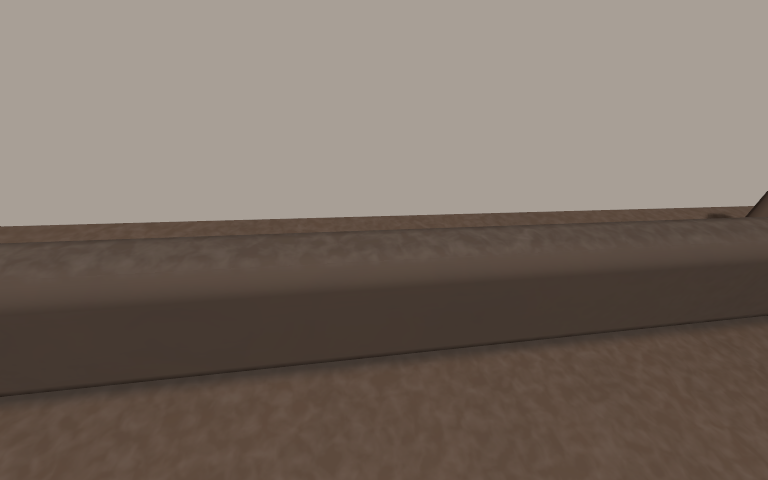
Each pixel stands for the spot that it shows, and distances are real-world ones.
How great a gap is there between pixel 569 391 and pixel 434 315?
0.552 m

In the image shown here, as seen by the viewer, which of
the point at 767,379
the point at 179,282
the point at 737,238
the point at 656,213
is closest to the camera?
the point at 179,282

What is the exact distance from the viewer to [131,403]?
1.017m

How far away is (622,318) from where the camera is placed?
127.3 cm

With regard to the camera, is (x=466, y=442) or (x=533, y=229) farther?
(x=533, y=229)

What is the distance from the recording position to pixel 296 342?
1029 millimetres

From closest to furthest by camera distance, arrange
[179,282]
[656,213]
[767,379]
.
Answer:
1. [179,282]
2. [767,379]
3. [656,213]

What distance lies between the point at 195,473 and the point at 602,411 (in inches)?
47.50

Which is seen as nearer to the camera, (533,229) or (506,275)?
(506,275)

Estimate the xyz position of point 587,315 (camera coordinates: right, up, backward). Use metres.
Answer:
(0.710, -0.263, -1.220)

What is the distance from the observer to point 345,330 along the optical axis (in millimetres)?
1035

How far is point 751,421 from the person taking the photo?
1140mm

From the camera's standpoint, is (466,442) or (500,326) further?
(500,326)

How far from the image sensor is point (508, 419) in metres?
1.076

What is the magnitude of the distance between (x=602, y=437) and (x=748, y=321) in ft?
3.441

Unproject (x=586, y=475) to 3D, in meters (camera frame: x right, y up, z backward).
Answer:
(0.561, -0.653, -0.969)

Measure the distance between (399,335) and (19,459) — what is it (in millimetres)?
1026

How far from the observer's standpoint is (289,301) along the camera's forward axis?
0.921 m

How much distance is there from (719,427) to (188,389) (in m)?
1.671

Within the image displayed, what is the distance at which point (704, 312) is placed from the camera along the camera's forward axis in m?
1.355

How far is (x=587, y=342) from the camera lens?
1.342 m

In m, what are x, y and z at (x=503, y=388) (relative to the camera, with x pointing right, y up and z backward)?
(0.396, -0.492, -1.158)

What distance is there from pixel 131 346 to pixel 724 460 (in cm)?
171.5
